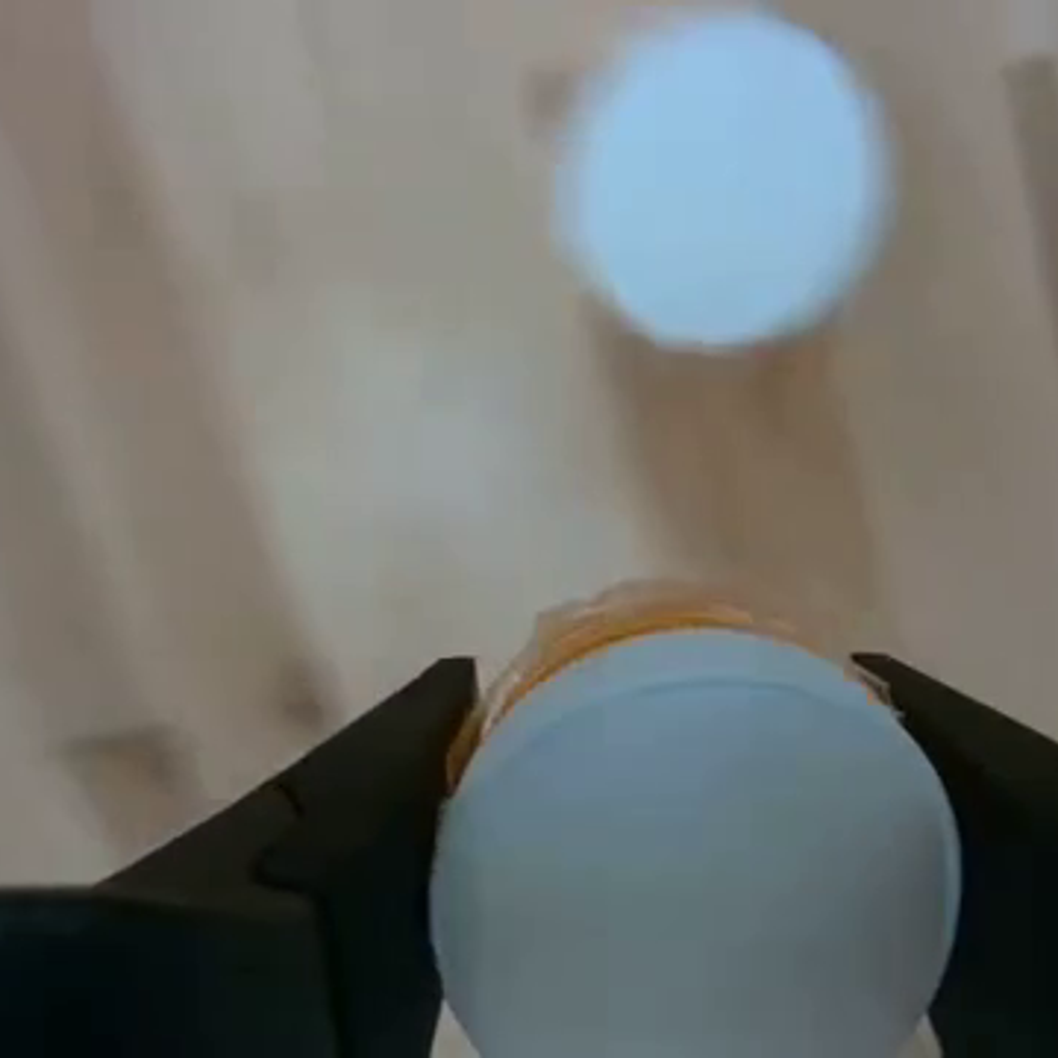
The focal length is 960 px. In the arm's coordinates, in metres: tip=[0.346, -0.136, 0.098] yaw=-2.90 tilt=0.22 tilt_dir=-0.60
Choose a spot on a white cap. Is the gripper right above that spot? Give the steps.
White cap: pixel (695, 877)
Where the gripper would land: (658, 706)
Offset right in the image ~ 0.005 m
Offset up in the image ~ 0.001 m
Image right, in the arm's axes = (cos(yaw), sin(yaw)) = (cos(-2.90), sin(-2.90)) = (-0.971, -0.239)
Image up, in the arm's axes = (-sin(yaw), cos(yaw)) = (0.239, -0.971)
Move = offset right * image right + offset up * image up = 0.005 * (-0.971, -0.239) + 0.001 * (0.239, -0.971) = (-0.005, -0.002) m
New position = tip + move = (0.346, -0.136) + (-0.005, -0.002) = (0.341, -0.138) m
Length of the move = sqrt((-0.005)**2 + (-0.002)**2) = 0.005 m
Lined up (within 0.02 m)? 0.005 < 0.02, so yes
